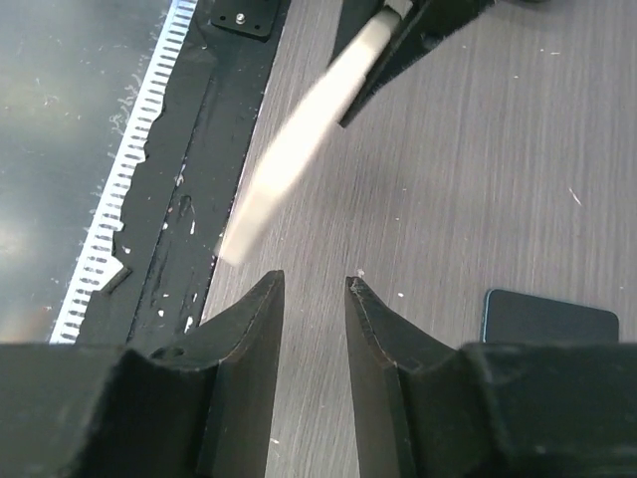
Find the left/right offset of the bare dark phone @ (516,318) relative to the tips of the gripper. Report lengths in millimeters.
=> right by 206 millimeters
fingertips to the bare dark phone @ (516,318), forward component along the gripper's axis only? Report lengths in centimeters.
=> 11 centimeters
